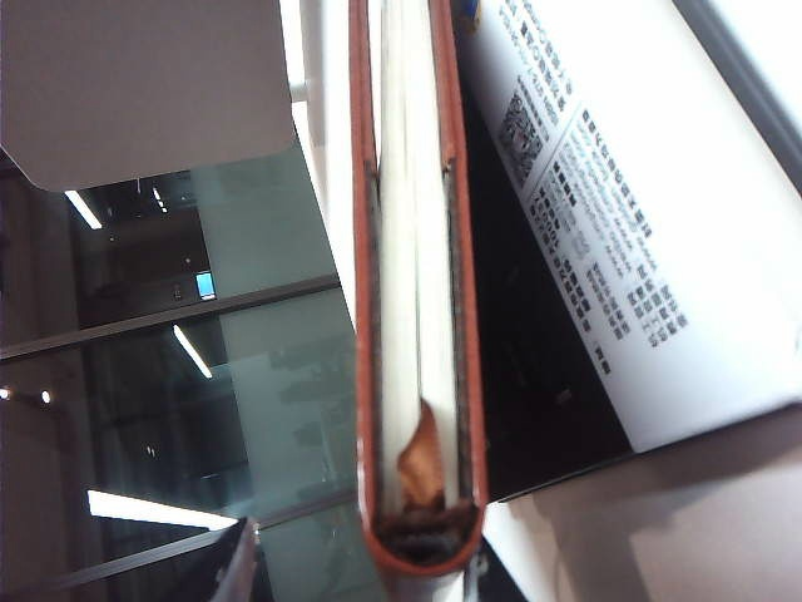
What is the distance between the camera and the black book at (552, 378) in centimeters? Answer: Estimated at 15.3 cm.
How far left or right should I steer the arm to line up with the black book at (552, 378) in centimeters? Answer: Around 4.6 cm right.
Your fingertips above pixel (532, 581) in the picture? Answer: Yes.
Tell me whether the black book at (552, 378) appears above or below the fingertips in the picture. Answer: The black book at (552, 378) appears above the fingertips in the picture.
